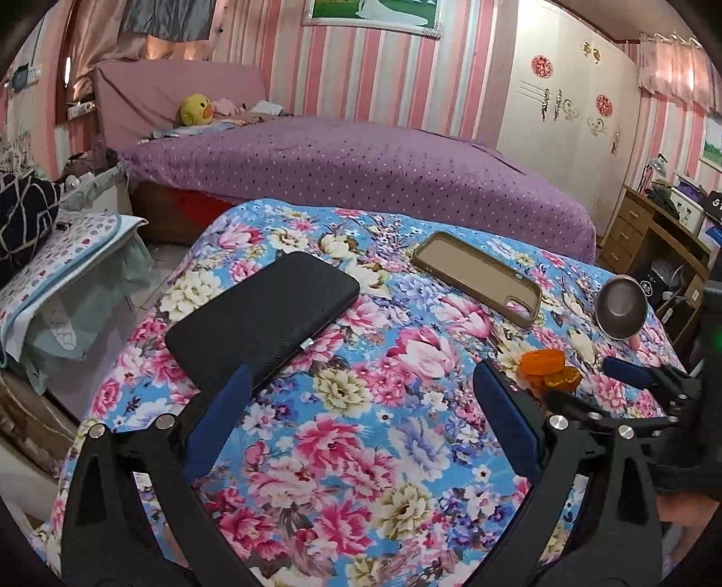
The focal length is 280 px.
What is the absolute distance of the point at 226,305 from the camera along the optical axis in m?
0.193

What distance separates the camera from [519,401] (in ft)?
0.257

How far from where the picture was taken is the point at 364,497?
0.117 meters

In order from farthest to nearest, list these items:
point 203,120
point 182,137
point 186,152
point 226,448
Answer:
point 203,120 > point 182,137 > point 186,152 > point 226,448

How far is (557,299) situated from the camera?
0.277 meters

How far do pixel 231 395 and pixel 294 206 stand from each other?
327mm

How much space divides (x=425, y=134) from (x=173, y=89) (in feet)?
5.752

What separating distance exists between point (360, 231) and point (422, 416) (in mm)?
222

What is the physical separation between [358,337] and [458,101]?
2.835 metres

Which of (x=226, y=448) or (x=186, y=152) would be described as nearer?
(x=226, y=448)

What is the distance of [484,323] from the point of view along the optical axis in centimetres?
23.6

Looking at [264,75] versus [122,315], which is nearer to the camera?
[122,315]

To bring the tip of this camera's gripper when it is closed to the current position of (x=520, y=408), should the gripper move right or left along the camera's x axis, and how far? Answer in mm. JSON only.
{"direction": "right", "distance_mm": 53}

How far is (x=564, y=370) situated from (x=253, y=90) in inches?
113.79

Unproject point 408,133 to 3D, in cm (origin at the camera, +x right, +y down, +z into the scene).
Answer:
(31.4, -102.0, 163.7)

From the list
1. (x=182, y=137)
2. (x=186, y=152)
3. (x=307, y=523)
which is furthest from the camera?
(x=182, y=137)

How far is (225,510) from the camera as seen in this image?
96mm

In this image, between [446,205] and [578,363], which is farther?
[446,205]

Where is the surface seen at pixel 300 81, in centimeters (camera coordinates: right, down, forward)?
(-59.6, -202.3, 215.4)

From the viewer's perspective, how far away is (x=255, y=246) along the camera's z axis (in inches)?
10.73

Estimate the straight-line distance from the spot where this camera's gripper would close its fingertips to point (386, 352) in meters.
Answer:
0.071

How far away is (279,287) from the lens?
0.218m

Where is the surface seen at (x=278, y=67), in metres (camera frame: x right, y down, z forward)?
(-0.819, -2.186, 2.050)

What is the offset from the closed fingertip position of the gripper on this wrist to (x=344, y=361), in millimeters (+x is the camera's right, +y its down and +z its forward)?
(-11, 16, 58)

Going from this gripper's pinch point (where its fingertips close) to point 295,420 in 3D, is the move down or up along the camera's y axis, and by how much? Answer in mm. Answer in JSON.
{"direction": "down", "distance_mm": 44}

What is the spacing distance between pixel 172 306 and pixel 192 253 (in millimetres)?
93

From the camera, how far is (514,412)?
0.074m
